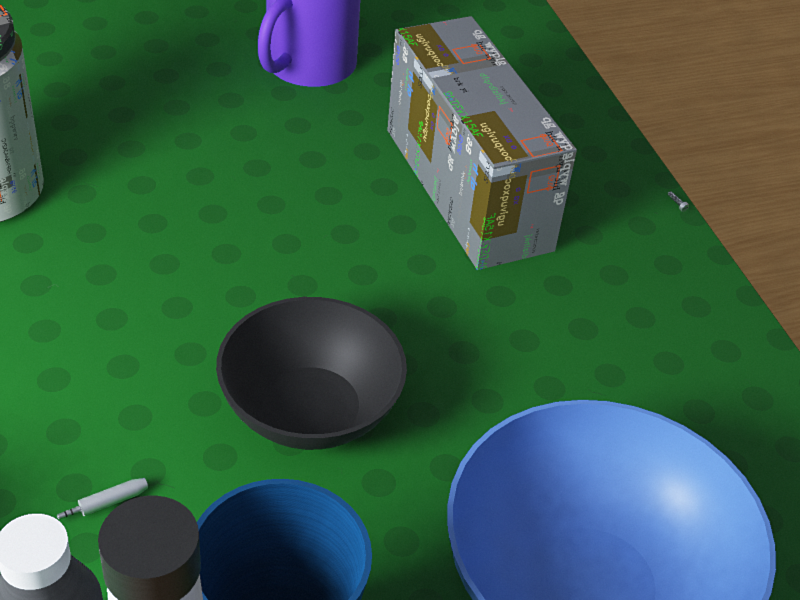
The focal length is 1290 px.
From one end to the other, the box is roughly 19.9 centimetres.
Along the camera's viewing axis, the box is 87.3 centimetres out.
The estimated distance from the box located at <479, 141> to the mug located at <310, 40> is 22.7 centimetres.
Between the plug and the mug located at <310, 40>, the one that lies farther from the camera is the mug.
